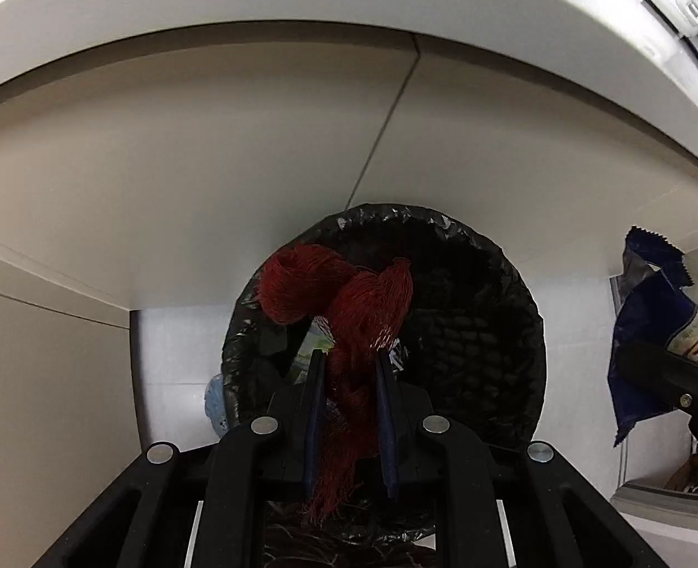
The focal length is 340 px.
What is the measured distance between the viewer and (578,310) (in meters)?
1.03

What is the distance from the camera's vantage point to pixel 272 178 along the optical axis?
8.90 inches

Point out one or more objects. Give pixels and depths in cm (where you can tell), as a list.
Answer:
- red mesh net (351,306)
- black-lined trash bin (490,361): 33.0 cm

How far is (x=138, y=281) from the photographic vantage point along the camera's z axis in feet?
1.49

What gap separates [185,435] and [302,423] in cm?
83.2

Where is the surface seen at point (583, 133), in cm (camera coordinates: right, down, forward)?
(16.3, -10.3, 17.8)

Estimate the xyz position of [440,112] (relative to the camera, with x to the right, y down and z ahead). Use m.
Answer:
(0.052, -0.096, 0.169)

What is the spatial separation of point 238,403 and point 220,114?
0.588 feet

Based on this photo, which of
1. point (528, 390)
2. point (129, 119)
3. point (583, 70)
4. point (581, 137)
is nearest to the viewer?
point (583, 70)

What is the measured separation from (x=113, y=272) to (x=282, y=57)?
16.32 inches

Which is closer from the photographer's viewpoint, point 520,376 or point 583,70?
point 583,70

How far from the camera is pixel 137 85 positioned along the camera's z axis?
0.12 m

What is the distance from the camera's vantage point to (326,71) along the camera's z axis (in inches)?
5.27

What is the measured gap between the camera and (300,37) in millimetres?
111

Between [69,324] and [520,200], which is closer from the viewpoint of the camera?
[520,200]

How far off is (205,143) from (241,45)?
0.252ft

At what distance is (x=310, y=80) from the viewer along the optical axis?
0.453 feet

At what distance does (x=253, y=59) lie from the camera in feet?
0.39
